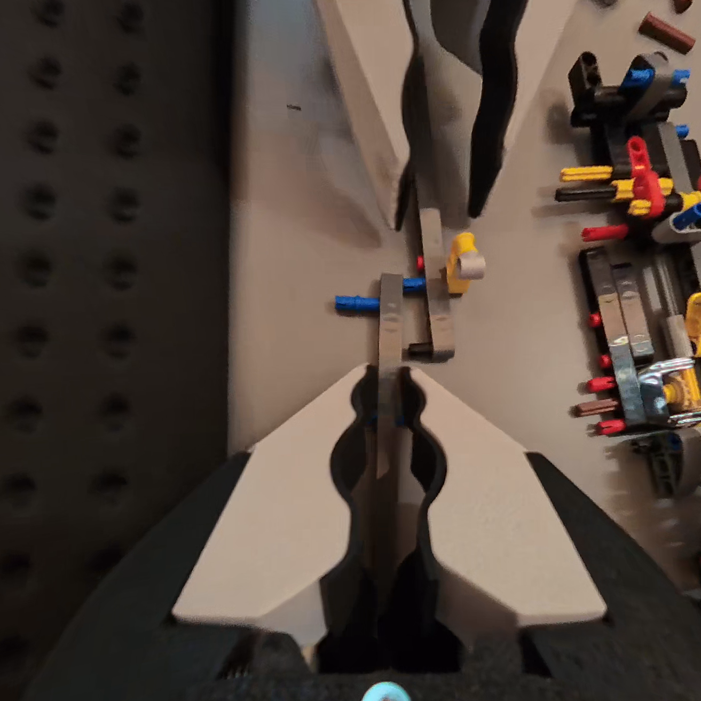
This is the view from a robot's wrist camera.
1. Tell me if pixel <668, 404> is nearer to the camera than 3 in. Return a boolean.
False
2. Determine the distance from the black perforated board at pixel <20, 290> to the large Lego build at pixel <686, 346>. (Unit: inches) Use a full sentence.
A string stretched from the black perforated board at pixel <20, 290> to the large Lego build at pixel <686, 346> would measure 8.6 in.
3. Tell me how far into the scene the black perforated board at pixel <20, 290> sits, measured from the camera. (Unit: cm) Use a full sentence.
From the viewpoint of this photo, the black perforated board at pixel <20, 290> is 14.2 cm away.
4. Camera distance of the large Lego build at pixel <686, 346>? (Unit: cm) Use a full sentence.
Along the camera's viewing axis, the large Lego build at pixel <686, 346> is 14.6 cm out.
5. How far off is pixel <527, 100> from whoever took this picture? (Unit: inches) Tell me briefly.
Pixel <527, 100> lies at roughly 5.5 in from the camera.
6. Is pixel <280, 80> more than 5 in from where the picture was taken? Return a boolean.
True
